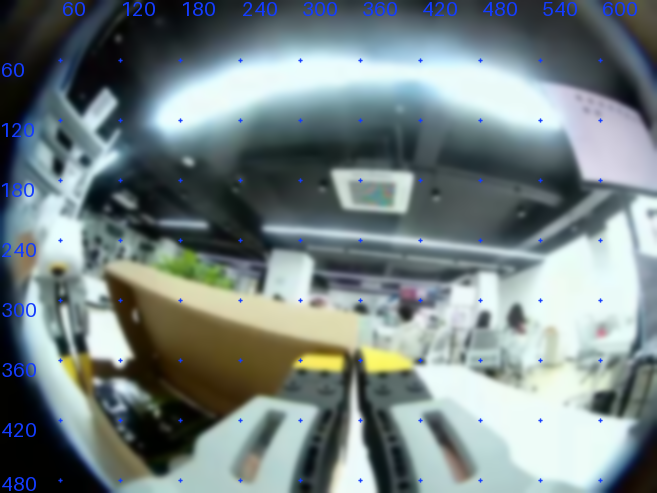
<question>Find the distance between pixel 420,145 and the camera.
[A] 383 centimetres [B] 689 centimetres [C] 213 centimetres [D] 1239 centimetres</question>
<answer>[C]</answer>
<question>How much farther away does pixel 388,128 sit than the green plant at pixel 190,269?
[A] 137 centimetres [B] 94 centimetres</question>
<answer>[A]</answer>
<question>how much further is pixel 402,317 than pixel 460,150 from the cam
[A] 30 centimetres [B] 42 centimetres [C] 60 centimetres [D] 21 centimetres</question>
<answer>[C]</answer>
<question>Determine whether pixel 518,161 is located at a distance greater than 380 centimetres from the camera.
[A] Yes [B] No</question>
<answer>[B]</answer>
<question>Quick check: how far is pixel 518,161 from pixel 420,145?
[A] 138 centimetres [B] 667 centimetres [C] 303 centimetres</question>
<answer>[A]</answer>
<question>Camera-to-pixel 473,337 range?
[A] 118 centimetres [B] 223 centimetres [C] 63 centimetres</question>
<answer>[B]</answer>
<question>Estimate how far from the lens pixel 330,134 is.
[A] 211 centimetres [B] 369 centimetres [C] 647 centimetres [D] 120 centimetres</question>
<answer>[A]</answer>
